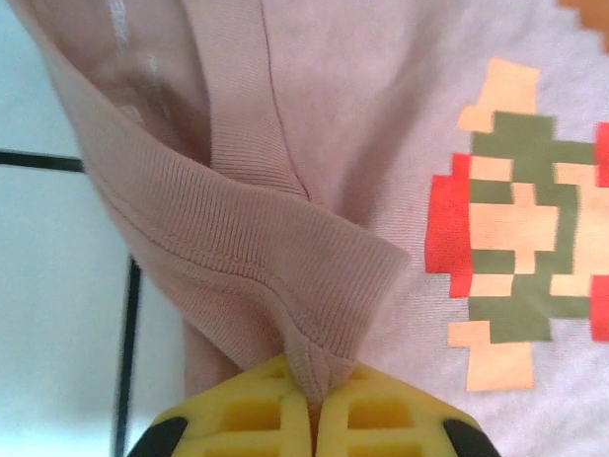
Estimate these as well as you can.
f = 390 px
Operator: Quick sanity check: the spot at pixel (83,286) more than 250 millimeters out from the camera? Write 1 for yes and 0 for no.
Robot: 0
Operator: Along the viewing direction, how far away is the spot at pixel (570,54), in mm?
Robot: It's roughly 121 millimeters from the lens.
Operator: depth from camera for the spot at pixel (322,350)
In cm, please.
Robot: Looks like 8.0 centimeters.
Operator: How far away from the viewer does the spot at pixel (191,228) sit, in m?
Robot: That's 0.090 meters.
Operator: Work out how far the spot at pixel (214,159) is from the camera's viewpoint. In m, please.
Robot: Somewhere near 0.097 meters.
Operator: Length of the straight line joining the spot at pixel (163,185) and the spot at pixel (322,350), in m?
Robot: That's roughly 0.051 meters.
